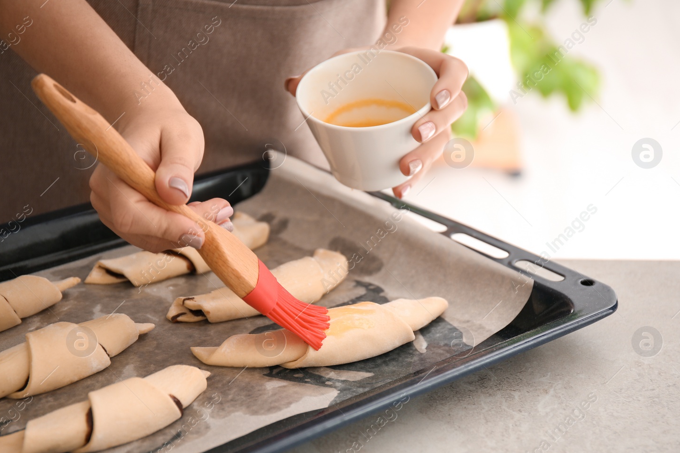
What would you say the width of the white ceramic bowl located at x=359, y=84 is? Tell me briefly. roughly 8.2cm
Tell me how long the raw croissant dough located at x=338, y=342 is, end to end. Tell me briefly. About 13.7cm.
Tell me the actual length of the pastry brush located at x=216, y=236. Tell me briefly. About 19.9cm, I think.
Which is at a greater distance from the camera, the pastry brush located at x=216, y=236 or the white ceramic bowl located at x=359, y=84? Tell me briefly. The white ceramic bowl is farther.
